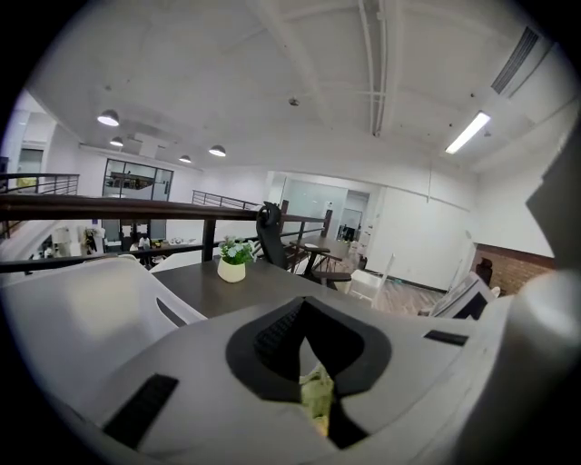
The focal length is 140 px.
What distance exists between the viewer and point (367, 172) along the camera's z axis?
3019 mm

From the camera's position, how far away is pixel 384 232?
3045 millimetres

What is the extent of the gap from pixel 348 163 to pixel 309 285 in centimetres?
338.7

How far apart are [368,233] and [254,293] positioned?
4.346 meters

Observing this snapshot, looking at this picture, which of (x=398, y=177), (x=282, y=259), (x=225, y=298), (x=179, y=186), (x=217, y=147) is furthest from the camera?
(x=179, y=186)

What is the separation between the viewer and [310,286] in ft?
2.153

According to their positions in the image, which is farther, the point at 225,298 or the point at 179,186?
the point at 179,186

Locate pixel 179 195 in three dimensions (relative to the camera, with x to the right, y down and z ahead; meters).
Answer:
(-5.187, -1.442, 4.691)

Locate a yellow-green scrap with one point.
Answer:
[316,396]

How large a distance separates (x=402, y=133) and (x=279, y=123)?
11.058 ft

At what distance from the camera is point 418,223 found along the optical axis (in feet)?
8.818

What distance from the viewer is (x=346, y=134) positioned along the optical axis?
3102 mm

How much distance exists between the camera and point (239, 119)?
3.184m

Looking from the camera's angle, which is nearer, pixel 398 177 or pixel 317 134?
pixel 398 177

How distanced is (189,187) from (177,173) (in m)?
0.819

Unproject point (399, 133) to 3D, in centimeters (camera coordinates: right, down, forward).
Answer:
(239.3, -231.8, 246.0)

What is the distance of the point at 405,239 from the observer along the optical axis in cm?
283.4

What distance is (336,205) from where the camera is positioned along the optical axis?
496.6 centimetres
